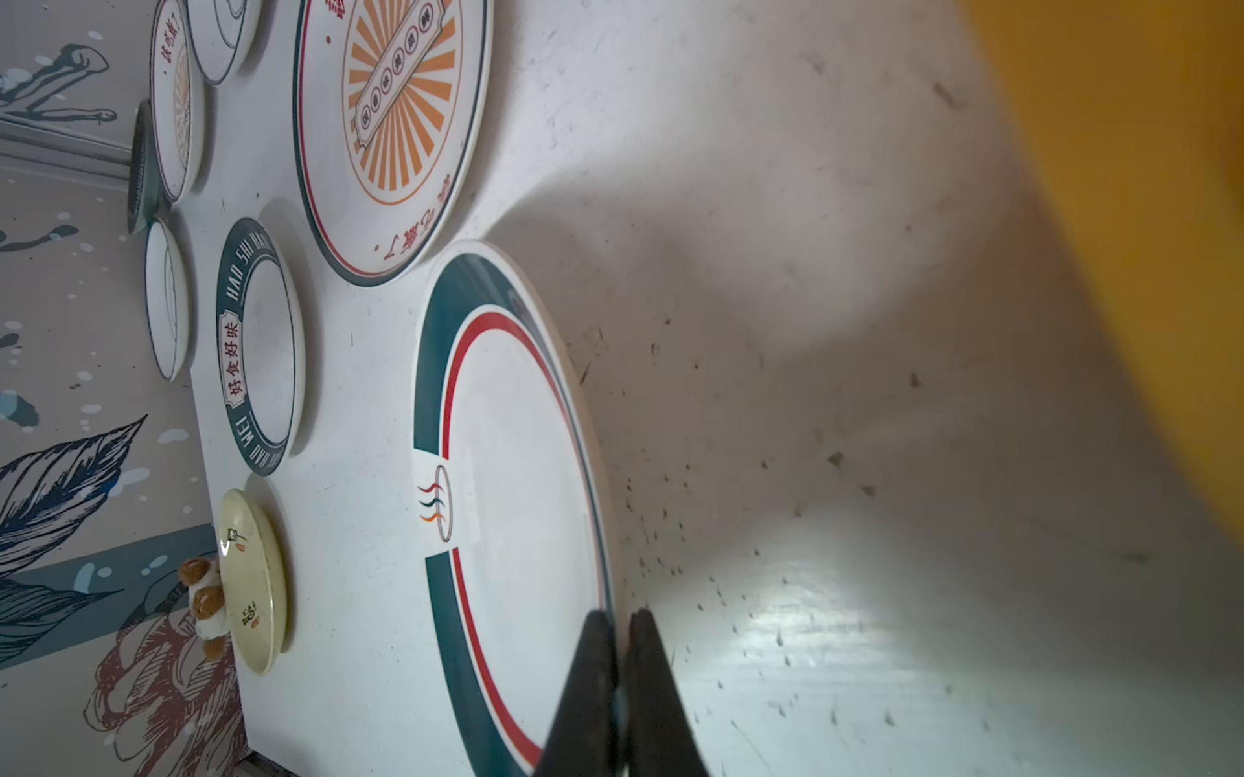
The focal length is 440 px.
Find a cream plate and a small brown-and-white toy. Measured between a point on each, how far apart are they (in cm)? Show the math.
Cream plate: pixel (248, 613), depth ≈ 41.6 cm
Small brown-and-white toy: pixel (201, 573), depth ≈ 43.6 cm
Offset across the image ≈ 7.0 cm
Depth offset = 43.6 − 41.6 = 2.0 cm
Distance = √(offset across the image² + depth offset²) = √(7.0² + 2.0²) = 7.3 cm
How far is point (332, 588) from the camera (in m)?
0.313
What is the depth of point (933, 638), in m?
0.102
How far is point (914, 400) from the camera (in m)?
0.101
